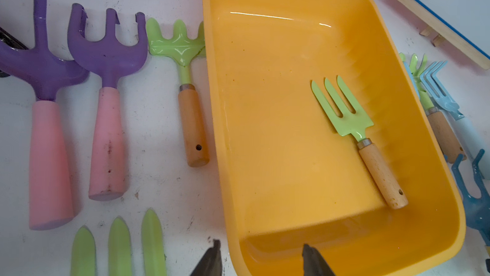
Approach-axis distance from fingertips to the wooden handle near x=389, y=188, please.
146 millimetres
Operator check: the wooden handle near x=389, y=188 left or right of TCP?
Right
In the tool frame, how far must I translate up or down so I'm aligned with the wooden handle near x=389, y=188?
Down: 80 millimetres
